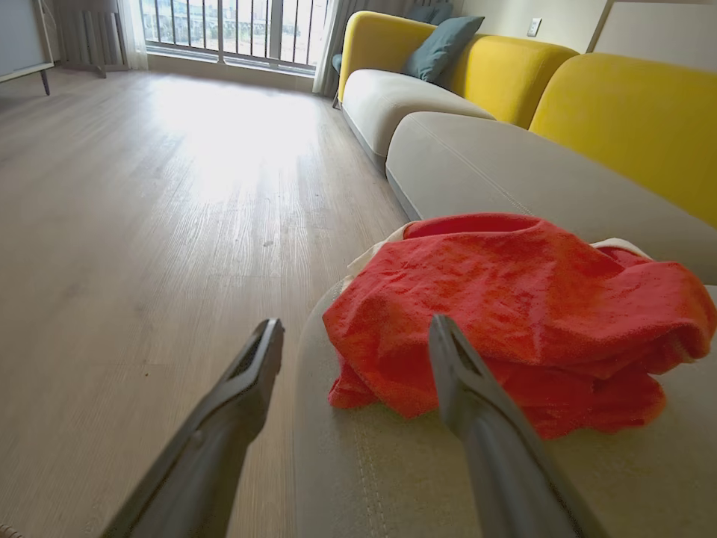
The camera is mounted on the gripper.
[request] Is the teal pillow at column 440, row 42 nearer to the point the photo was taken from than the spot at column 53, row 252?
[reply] no
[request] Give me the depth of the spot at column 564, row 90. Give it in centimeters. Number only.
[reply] 131.0
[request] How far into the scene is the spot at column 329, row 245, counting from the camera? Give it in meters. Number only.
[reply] 1.127
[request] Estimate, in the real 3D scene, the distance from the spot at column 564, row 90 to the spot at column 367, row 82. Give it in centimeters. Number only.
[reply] 101.3
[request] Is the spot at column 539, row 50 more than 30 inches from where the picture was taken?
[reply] yes
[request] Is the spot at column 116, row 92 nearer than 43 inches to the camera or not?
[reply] no
